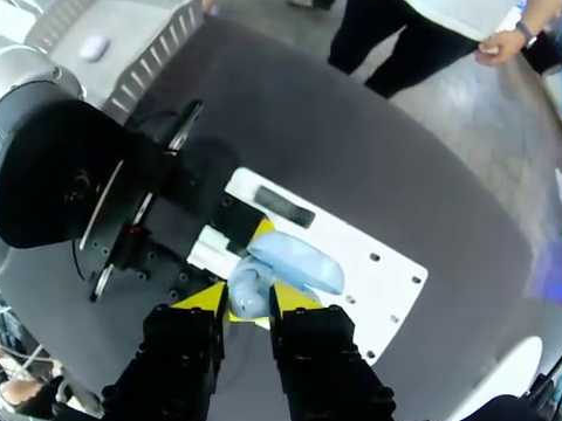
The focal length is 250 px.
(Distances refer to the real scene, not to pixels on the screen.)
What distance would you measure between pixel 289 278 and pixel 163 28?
289mm

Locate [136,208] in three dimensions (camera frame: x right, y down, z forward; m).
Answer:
(-0.069, 0.000, 0.105)

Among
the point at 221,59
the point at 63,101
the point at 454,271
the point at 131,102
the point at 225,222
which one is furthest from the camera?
the point at 454,271

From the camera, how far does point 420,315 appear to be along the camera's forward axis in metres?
0.301

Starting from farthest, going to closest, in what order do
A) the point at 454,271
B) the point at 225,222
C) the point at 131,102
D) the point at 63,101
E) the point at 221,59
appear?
1. the point at 454,271
2. the point at 221,59
3. the point at 131,102
4. the point at 225,222
5. the point at 63,101

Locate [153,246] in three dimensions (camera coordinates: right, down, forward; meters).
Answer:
(-0.066, 0.019, 0.117)

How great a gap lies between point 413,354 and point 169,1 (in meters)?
0.672

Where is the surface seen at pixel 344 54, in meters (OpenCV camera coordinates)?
(0.239, -0.547, 0.733)

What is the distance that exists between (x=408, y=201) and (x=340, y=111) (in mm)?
147

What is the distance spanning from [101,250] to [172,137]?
7.0cm

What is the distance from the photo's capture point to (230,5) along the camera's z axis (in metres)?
1.023

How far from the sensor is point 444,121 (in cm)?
110.0

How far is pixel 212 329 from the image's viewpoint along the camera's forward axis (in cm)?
7.6

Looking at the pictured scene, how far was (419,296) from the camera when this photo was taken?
0.301 m

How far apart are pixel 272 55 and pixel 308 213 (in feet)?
0.711

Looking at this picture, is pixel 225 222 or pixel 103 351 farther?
pixel 103 351

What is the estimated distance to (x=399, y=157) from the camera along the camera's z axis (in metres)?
0.299

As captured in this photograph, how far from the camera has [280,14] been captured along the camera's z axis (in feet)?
3.428

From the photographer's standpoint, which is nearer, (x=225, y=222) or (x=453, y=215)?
(x=225, y=222)

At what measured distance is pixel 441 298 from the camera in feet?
0.997

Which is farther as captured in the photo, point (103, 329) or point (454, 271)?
point (454, 271)

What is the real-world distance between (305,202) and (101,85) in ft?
1.130

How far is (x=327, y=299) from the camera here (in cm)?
28.5
